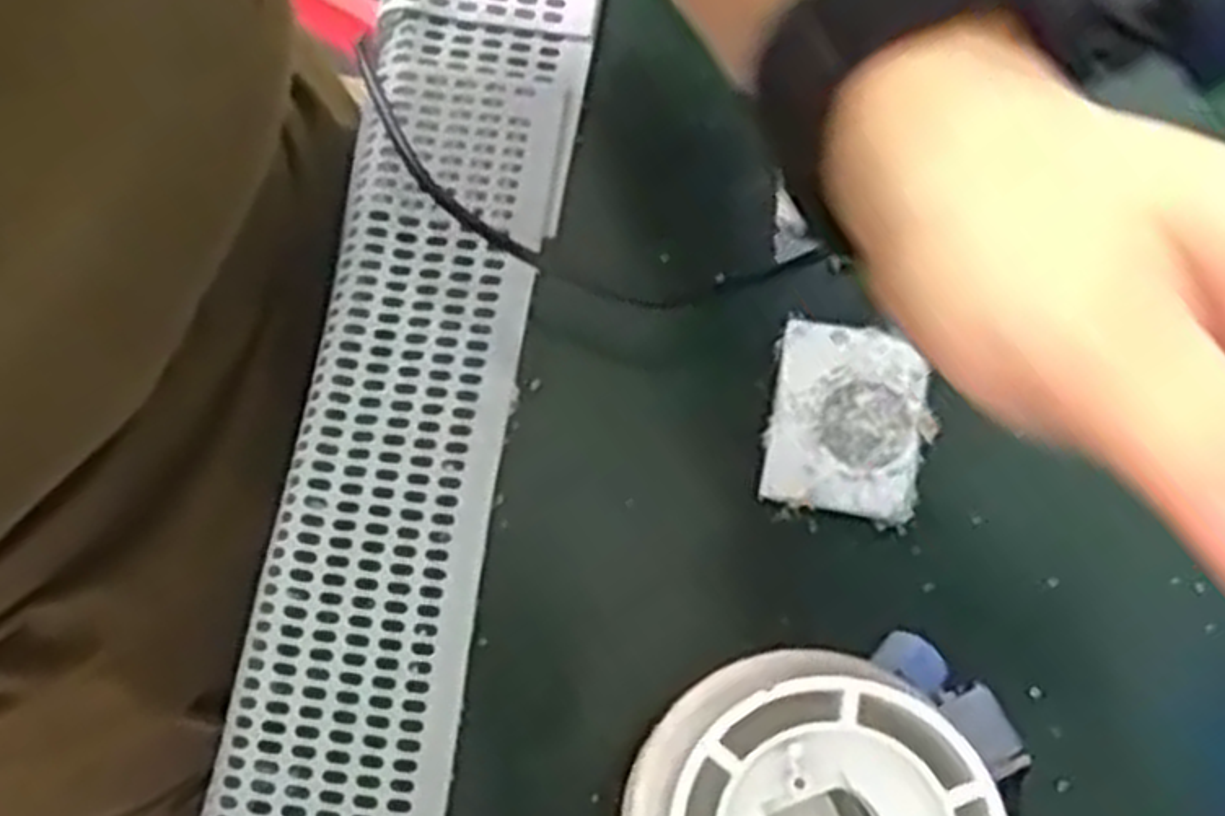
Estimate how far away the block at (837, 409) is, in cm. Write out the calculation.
Endpoints: (867, 327), (836, 514)
True span ≈ 4.6 cm
Apparent span = √((867 − 836)² + (514 − 327)²) = 190 px
Focal length ≈ 1270 px
Depth = focal length × true span / apparent span = 1270 × 4.6 / 190 = 30.7 cm
